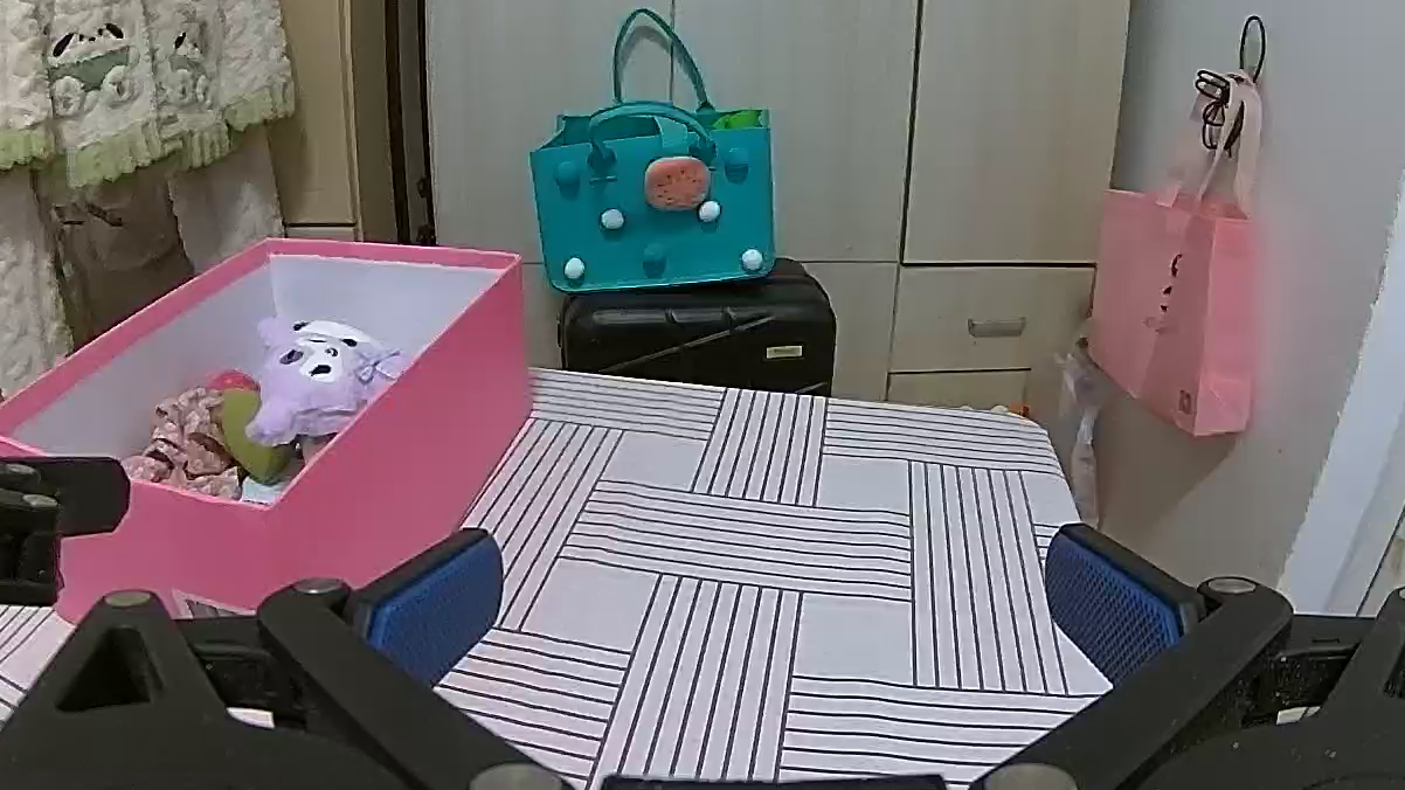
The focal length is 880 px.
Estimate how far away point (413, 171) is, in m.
1.219
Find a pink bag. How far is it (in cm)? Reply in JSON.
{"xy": [1171, 313], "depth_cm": 101.0}
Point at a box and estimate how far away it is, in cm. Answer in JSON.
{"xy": [412, 461], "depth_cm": 38.4}
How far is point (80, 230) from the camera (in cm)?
118.8
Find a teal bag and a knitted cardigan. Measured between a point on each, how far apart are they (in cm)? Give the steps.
Teal bag: at (645, 192), depth ≈ 103.7 cm
Knitted cardigan: at (113, 34), depth ≈ 79.1 cm
Gap in the image plane ≈ 67.9 cm
Depth gap = 103.7 − 79.1 = 24.6 cm
Straight-line distance = √(gap in the image plane² + depth gap²) = √(67.9² + 24.6²) = 72.2 cm
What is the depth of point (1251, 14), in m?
0.919
